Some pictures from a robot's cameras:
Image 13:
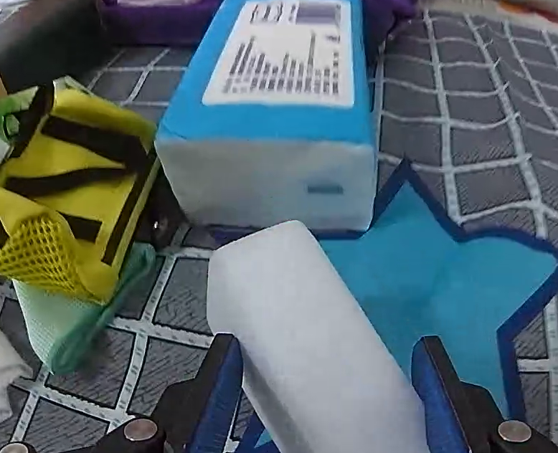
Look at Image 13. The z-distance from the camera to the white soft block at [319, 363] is 11 cm.
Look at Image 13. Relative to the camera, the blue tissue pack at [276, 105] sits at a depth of 17 cm.
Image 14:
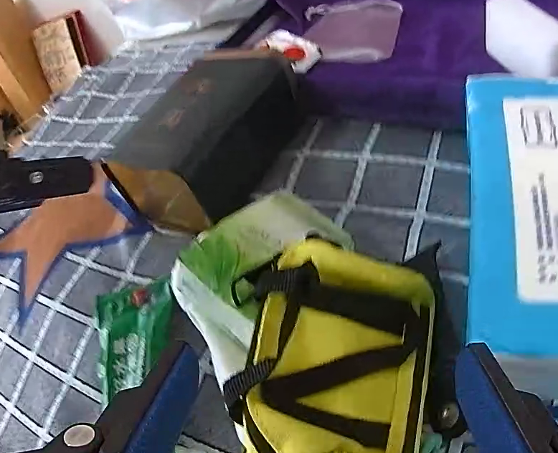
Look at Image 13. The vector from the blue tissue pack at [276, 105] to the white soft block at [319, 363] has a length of 11 cm.
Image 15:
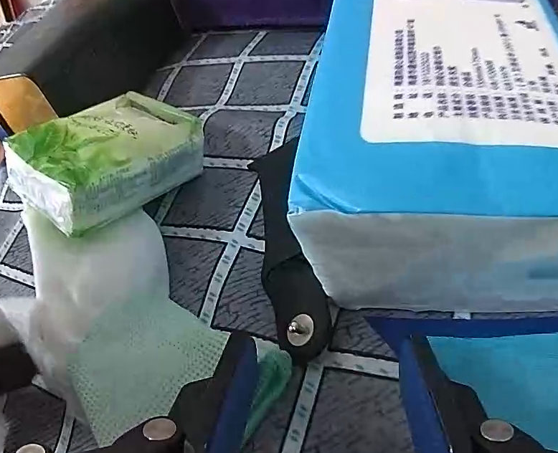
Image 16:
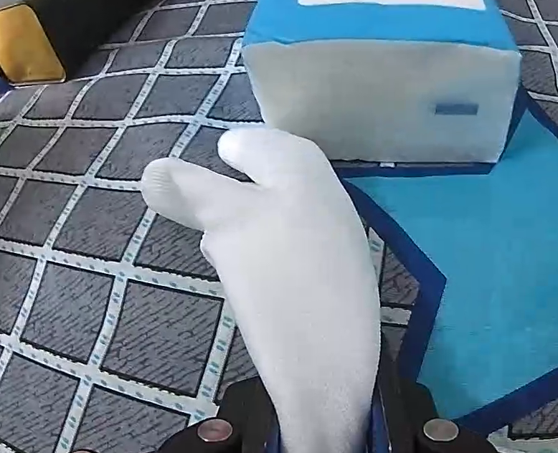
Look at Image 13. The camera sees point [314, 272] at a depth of 12 cm.
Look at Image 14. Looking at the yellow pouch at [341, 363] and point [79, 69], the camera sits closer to the yellow pouch at [341, 363].
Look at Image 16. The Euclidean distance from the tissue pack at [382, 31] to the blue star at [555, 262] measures 9 cm.
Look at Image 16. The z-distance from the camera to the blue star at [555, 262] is 12 cm.
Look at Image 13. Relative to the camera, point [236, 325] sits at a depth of 11 cm.
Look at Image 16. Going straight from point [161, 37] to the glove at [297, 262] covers 21 cm.
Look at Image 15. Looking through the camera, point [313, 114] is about 12 cm away.
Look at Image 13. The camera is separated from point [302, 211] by 19 cm.
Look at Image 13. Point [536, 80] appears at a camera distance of 29 cm.
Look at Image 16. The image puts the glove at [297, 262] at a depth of 10 cm.
